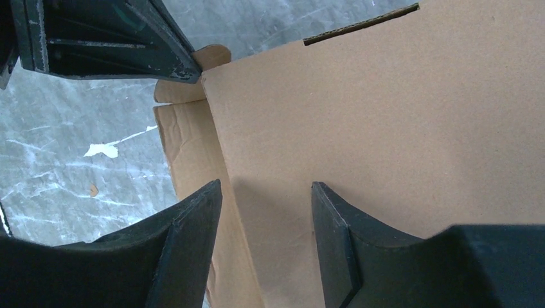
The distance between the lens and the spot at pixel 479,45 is 13.2 centimeters.
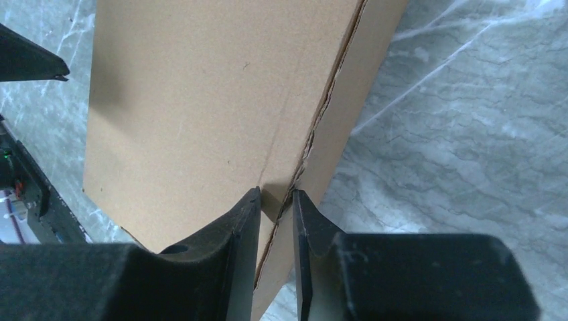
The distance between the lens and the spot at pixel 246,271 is 10.9 centimeters.
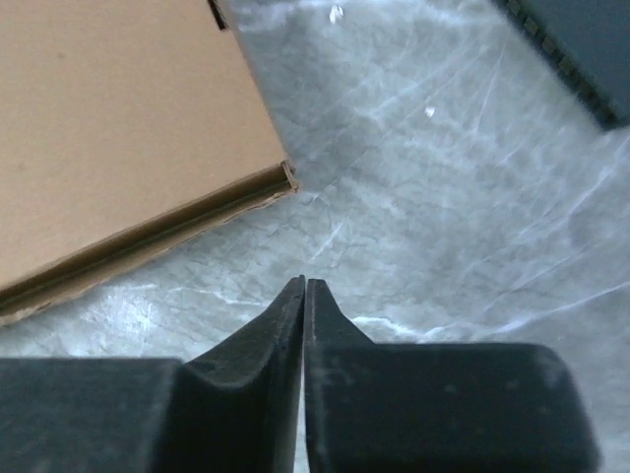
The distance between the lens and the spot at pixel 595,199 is 24.0 centimeters.
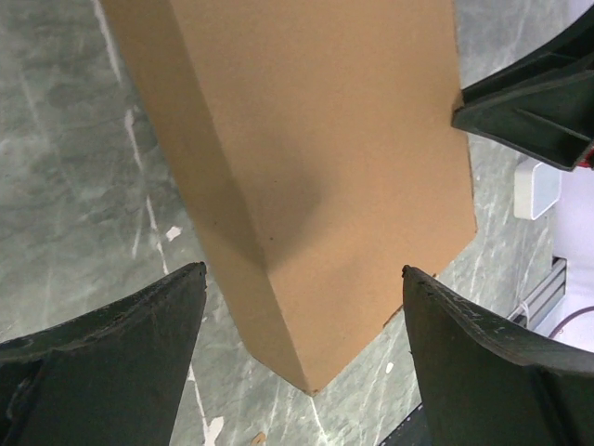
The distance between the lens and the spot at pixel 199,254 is 22.3 centimeters.
